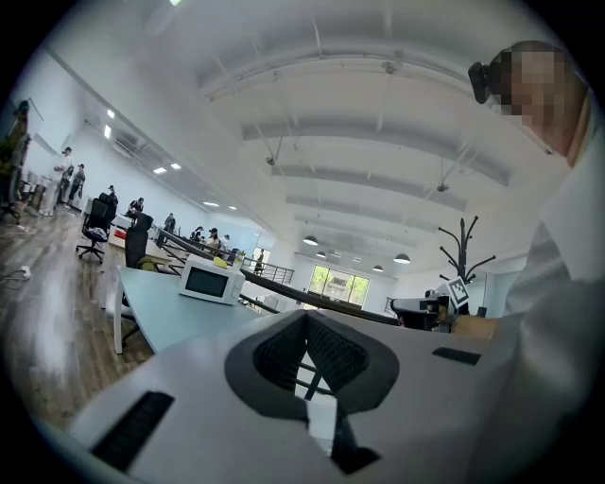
Q1. Depth estimate for the surface at <206, 325>, please.
A1. 0.58 metres.

Q2. Depth estimate for the surface at <417, 198>, please.
A2. 3.19 metres.

Q3. Depth estimate for the surface at <366, 150>, please.
A3. 2.55 metres.

Q4. Depth estimate for the surface at <410, 179>, please.
A4. 2.79 metres.

